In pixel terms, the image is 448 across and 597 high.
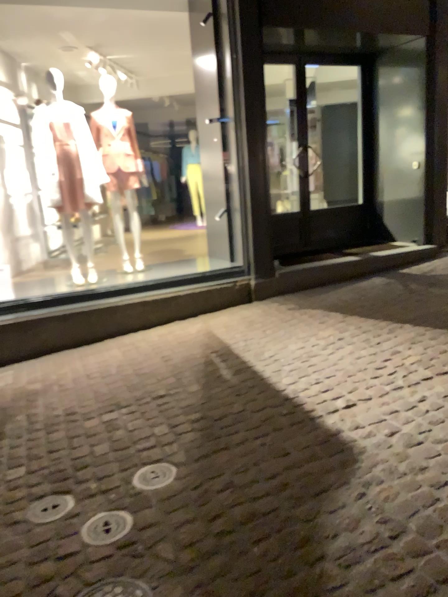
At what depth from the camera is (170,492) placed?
2.20 m

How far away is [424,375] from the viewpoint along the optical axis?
9.59 ft

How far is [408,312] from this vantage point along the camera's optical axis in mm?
3961

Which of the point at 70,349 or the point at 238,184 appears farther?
the point at 238,184

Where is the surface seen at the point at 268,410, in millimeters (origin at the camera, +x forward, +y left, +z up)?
(2795, -253, -661)

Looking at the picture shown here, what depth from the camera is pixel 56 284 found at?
4414 millimetres

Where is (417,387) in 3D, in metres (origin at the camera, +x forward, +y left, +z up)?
(2.80, -1.08, -0.53)

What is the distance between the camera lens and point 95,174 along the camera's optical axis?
4.62m

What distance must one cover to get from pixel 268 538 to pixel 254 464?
491 millimetres

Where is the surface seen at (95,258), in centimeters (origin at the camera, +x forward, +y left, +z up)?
(479, 122, 32)

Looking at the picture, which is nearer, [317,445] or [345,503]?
[345,503]

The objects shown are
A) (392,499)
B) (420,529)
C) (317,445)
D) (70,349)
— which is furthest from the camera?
(70,349)

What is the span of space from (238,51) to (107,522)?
401 cm

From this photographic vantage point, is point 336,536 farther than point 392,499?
No

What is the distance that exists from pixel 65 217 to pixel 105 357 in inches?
54.4

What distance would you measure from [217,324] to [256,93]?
2174 millimetres

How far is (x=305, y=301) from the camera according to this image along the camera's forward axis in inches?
182

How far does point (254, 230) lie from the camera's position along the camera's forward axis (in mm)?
4793

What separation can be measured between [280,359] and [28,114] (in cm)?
300

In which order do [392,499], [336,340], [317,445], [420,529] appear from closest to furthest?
[420,529] < [392,499] < [317,445] < [336,340]

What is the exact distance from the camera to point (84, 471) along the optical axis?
8.02 feet

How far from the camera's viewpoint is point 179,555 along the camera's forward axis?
72.0 inches

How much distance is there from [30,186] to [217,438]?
9.37 ft
